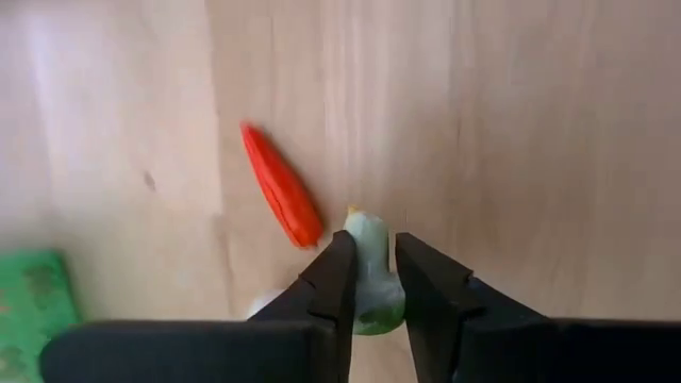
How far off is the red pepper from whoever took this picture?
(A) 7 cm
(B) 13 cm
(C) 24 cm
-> (B) 13 cm
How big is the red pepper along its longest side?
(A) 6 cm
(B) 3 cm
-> (A) 6 cm
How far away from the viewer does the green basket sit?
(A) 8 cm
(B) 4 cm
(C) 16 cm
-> (C) 16 cm
